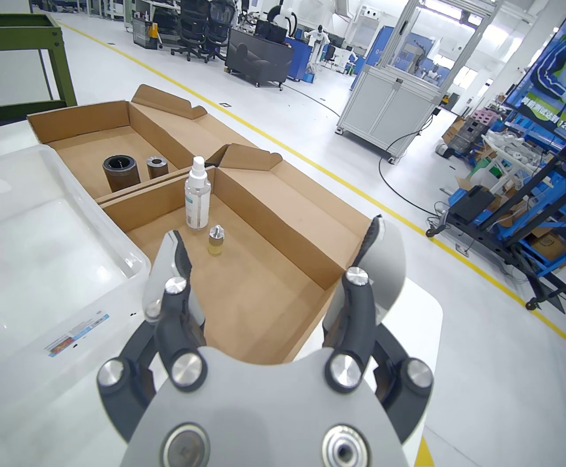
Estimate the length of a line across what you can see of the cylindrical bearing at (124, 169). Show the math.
Physical span: about 5.2 cm
Endpoints: (106, 176), (136, 165)
Apparent span = sqrt((136 - 106)^2 + (176 - 165)^2) = 32 px
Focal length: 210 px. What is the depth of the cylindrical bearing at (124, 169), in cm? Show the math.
Distance = focal length * physical span / apparent span = 210 * 5.2 / 32 = 34.1 cm
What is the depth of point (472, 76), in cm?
474.5
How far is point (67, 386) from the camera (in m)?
0.21
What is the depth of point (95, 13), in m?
4.17
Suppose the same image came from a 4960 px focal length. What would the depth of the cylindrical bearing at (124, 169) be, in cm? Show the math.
Distance = focal length * physical span / apparent span = 4960 * 5.2 / 32 = 806.0 cm
